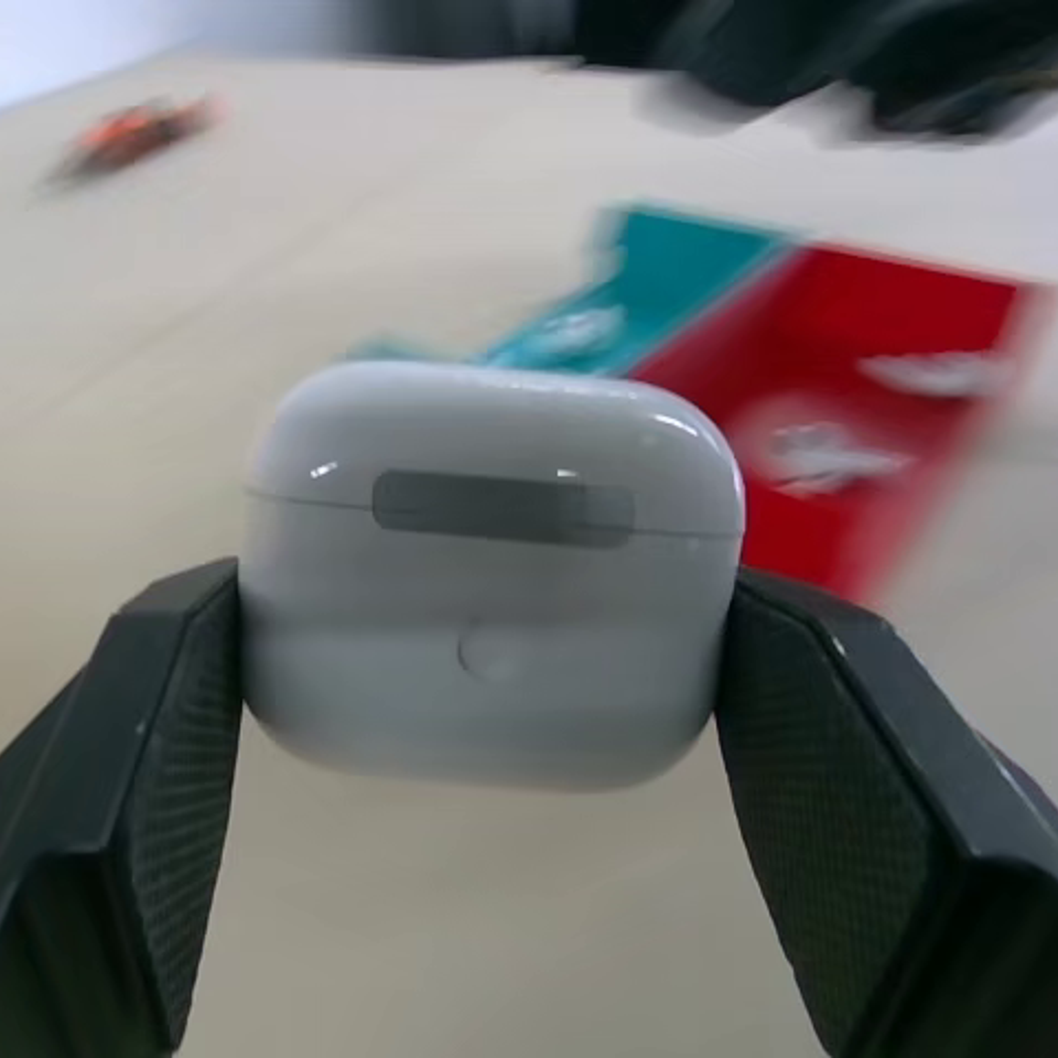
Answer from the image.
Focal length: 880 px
the small glossy white case measured width = 5 centimetres
